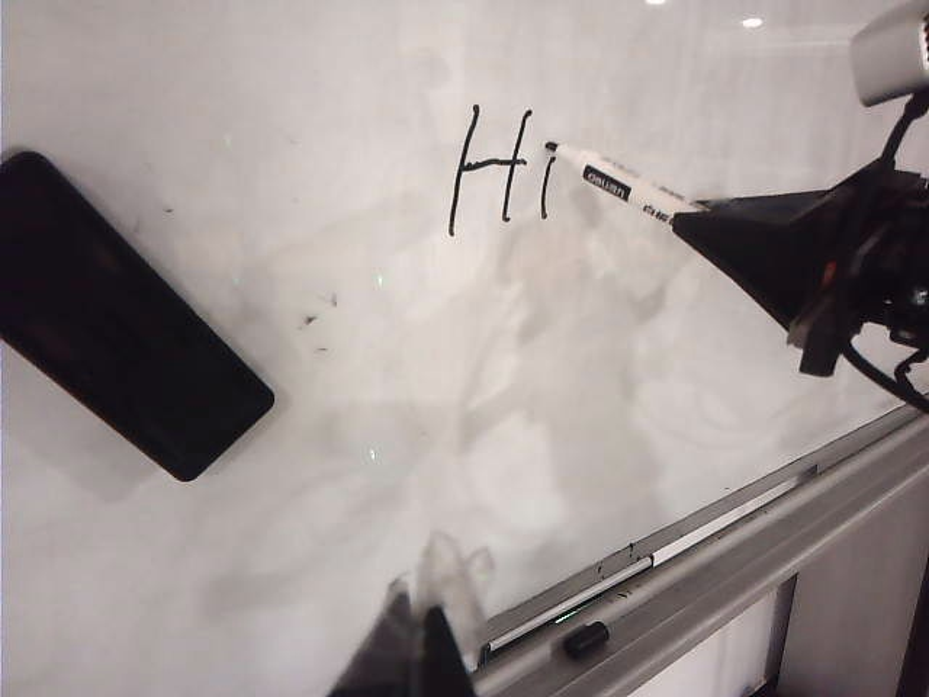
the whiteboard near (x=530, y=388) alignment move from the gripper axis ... 39 millimetres to the right and 134 millimetres down.
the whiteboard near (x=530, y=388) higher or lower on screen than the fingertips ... Higher.
